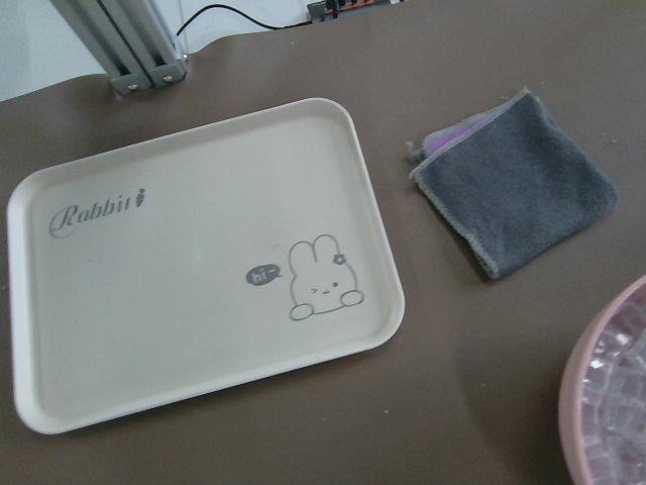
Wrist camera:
How far back from the lens is the spot at pixel [10, 137]? Answer in a sentence.
Answer:
The spot at pixel [10, 137] sits about 17.2 inches away.
How far back from the lens is the spot at pixel [546, 43]? Answer in a sentence.
Answer:
The spot at pixel [546, 43] sits about 16.8 inches away.
How far back from the lens is the spot at pixel [20, 450]? Answer in a sentence.
Answer:
The spot at pixel [20, 450] sits about 14.1 inches away.
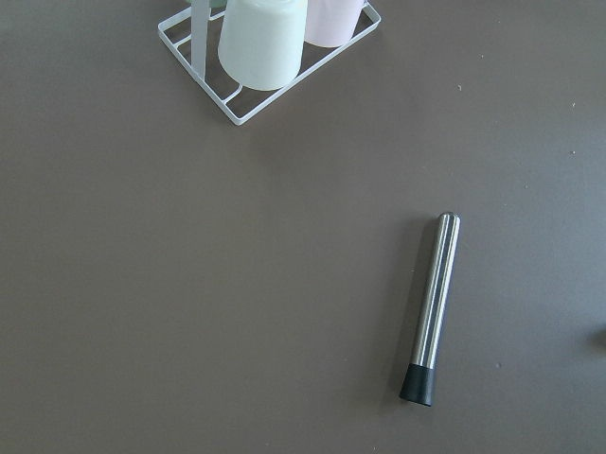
How far back from the lens is the spot at pixel [493, 406]? Answer in a sentence.
Answer:
The spot at pixel [493, 406] sits about 18.7 inches away.
How far back from the lens is the spot at pixel [451, 50]? Answer in a sentence.
Answer:
The spot at pixel [451, 50] sits about 22.3 inches away.
How far back from the lens is the spot at pixel [182, 415]? Answer in a sentence.
Answer:
The spot at pixel [182, 415] sits about 15.7 inches away.
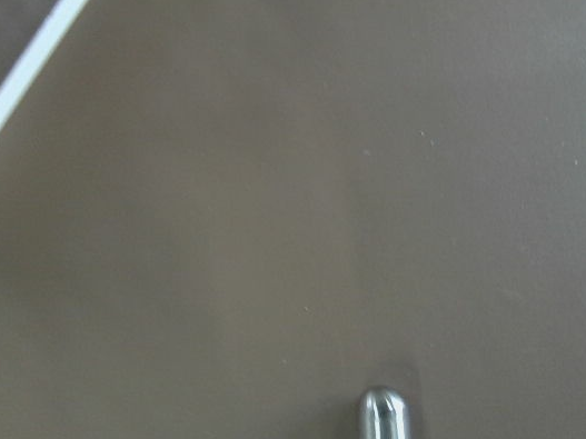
How far back from the lens is the spot at pixel [299, 342]? Answer in a sentence.
Answer:
The spot at pixel [299, 342] sits about 10.0 inches away.
How far back from the lens is the spot at pixel [260, 179]? Answer in a sentence.
Answer:
The spot at pixel [260, 179] sits about 10.5 inches away.
How far back from the lens is the spot at pixel [566, 307]? Answer in a sentence.
Answer:
The spot at pixel [566, 307] sits about 10.1 inches away.
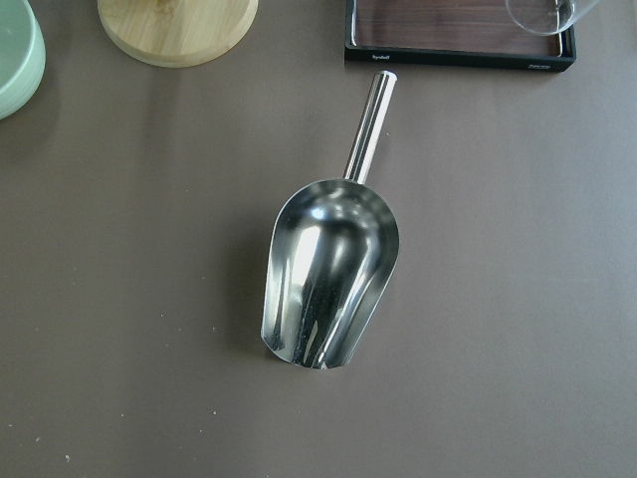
How far back from the lens is the spot at pixel [601, 195]? Answer in a sentence.
Answer:
The spot at pixel [601, 195] sits about 15.8 inches away.
How far back from the lens is the spot at pixel [567, 69]? Answer in a sentence.
Answer:
The spot at pixel [567, 69] sits about 16.9 inches away.
How far back from the lens is the spot at pixel [270, 386]? Answer in a sentence.
Answer:
The spot at pixel [270, 386] sits about 14.1 inches away.
